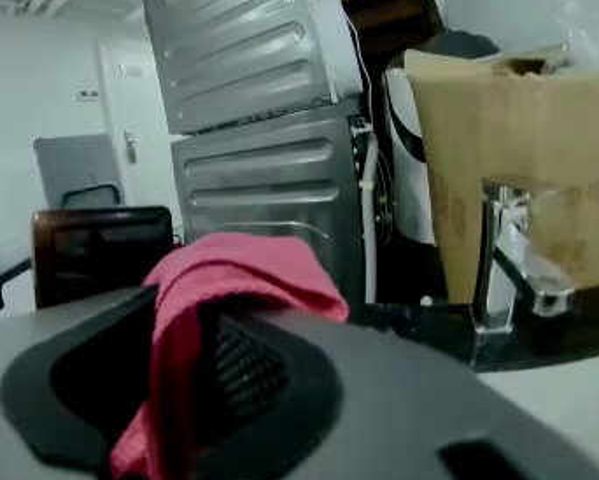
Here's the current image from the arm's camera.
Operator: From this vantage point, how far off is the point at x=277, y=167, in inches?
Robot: About 25 in.
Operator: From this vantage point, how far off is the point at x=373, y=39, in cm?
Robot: About 188 cm.
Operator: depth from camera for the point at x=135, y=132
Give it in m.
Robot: About 2.00 m.
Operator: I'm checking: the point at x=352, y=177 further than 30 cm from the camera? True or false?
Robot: True.
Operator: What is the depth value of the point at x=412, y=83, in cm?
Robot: About 62 cm.
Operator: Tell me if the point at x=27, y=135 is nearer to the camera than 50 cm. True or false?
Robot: False.
